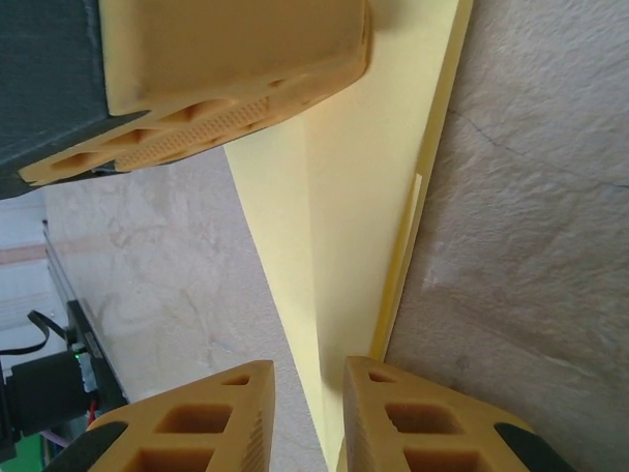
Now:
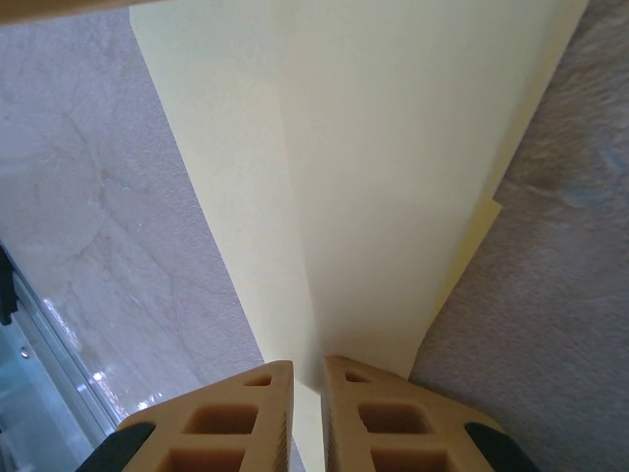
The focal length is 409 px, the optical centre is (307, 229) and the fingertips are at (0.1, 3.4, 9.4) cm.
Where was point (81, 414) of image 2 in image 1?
out of view
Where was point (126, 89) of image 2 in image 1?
[228, 273]
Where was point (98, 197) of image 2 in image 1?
[207, 358]
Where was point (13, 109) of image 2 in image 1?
[144, 286]
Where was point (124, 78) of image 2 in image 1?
[226, 265]
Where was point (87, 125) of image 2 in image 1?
[198, 299]
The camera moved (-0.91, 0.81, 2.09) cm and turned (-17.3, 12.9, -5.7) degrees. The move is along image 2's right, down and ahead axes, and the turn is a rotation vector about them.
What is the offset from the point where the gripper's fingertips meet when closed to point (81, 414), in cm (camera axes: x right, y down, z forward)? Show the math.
In image 1: out of view, so can't triangulate
Depth ≈ 27.1 cm
Right of the camera ≈ -15.2 cm
Down from the camera ≈ 12.4 cm
From the fingertips = (right, down, depth) − fingertips = (-15.2, 12.4, 27.1) − (0.1, 3.4, 9.4) = (-15.3, 9.0, 17.7) cm
If I closed now, would that point be between the fingertips? no
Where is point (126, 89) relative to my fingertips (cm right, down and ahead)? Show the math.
In image 1: (228, 273)
Lens distortion: small
Corrected for the turn = (228, 273) rotated by (17.3, -12.9, 5.7) degrees = (126, 133)
Disparity in y = 133 − 89 = 44 px
Pixels from centre = 133 − 229 = -96 px
Depth = (focal length × move down − pixels from centre × move ahead) / disparity = (409 × 0.81 − (-96) × 2.09) / 44 = (331.29 − (-200.64)) / 44 = 531.93 / 44 = 12.1 cm
Right of the camera = (x − centre x) × depth / focal length = (126 − 307) × 12.1 / 409 = -5.4 cm
Down from the camera = (y − centre y) × depth / focal length = (89 − 229) × 12.1 / 409 = -4.1 cm
From the fingertips = (right, down, depth) − fingertips = (-5.4, -4.1, 12.1) − (0.1, 3.4, 9.4) = (-5.5, -7.5, 2.7) cm
If I closed now, would that point be between the fingertips? no
